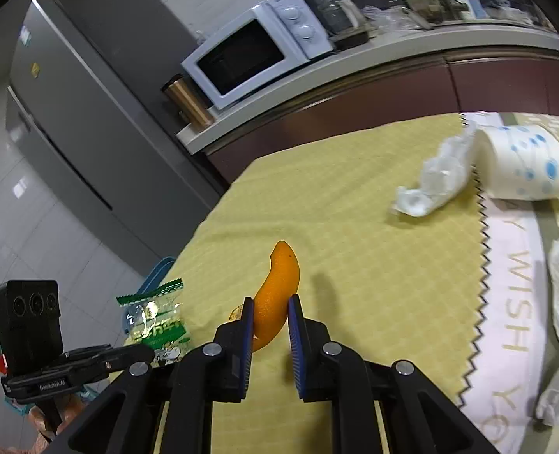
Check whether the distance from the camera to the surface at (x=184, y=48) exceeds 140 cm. no
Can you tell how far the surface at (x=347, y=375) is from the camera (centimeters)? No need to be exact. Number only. 6
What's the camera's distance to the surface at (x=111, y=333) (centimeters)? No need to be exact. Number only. 105
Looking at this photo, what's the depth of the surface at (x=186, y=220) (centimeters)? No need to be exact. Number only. 79
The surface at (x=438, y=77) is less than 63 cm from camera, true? yes
